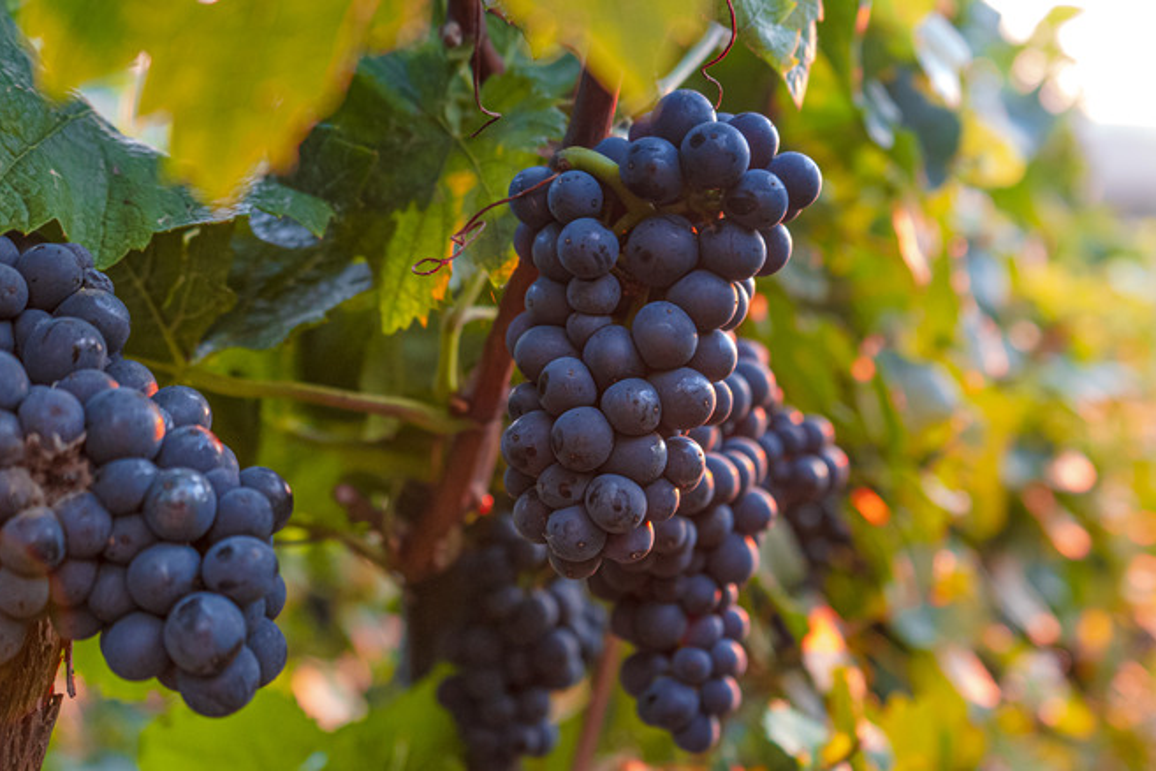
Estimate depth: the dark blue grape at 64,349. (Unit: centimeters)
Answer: 26.1 centimetres
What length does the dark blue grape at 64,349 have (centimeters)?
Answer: 1.6 centimetres
